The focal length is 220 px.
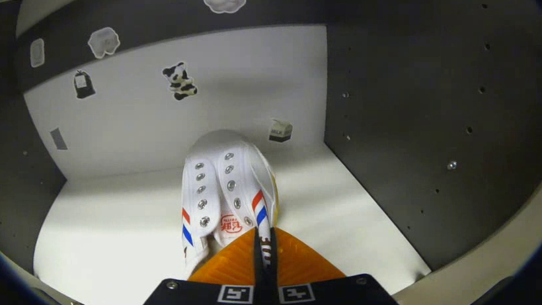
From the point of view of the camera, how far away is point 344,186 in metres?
0.270

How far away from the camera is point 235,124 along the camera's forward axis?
33.2cm

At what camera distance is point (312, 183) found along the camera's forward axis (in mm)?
286

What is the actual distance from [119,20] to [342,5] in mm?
298

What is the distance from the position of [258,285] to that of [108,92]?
33.7 cm

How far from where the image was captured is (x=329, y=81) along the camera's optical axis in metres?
0.287

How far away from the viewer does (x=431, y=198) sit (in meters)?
0.141

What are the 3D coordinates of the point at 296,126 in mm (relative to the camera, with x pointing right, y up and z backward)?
(44, 50, -362)

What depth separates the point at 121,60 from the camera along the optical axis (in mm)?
216

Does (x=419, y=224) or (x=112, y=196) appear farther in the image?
(x=112, y=196)

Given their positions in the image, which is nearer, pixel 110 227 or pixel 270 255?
pixel 270 255

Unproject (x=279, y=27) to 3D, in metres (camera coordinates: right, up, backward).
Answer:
(0.015, 0.196, -0.246)

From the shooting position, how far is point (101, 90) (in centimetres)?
23.3

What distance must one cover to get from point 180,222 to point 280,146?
22.1cm

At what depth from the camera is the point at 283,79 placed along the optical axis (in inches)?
11.89

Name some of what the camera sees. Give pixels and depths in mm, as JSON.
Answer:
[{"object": "white shoe", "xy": [225, 185], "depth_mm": 165}]

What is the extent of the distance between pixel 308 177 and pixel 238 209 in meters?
0.163

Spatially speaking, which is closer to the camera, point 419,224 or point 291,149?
point 419,224
